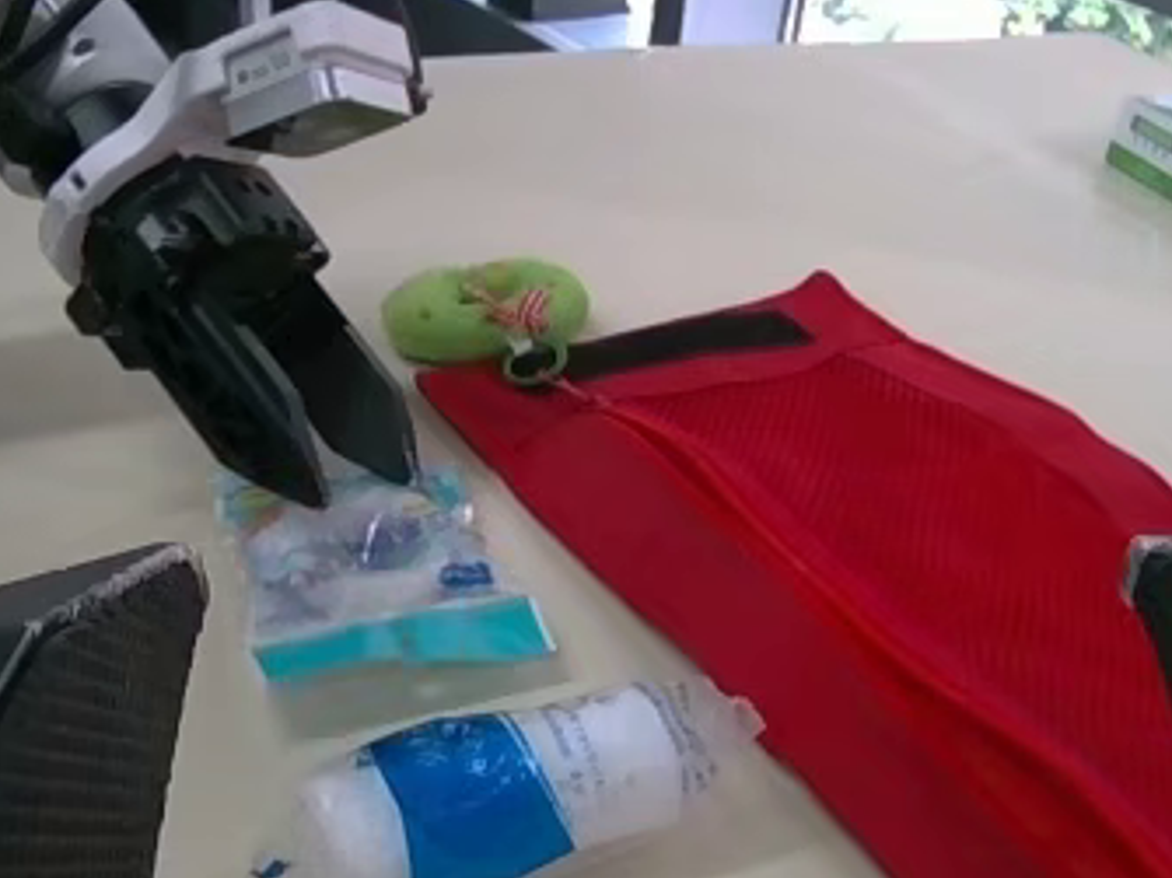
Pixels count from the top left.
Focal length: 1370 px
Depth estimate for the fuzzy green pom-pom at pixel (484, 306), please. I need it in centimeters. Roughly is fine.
47 cm
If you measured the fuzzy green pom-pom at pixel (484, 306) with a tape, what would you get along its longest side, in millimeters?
75 mm
